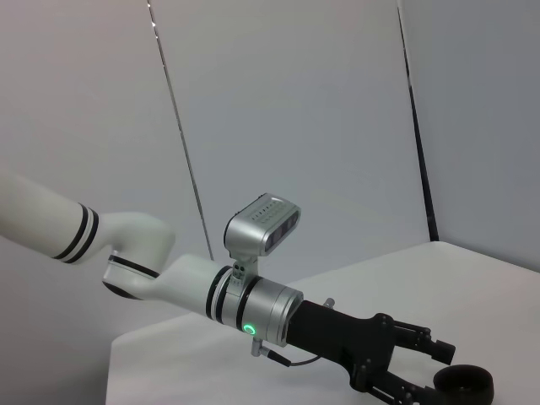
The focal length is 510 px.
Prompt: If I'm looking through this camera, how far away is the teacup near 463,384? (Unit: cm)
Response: 46.7cm

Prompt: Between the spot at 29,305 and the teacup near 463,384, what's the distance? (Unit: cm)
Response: 60.4cm

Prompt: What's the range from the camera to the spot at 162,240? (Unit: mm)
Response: 543mm

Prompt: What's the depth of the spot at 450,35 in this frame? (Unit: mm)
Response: 753mm

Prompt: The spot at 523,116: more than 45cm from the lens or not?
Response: yes

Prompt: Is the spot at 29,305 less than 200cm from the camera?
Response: yes

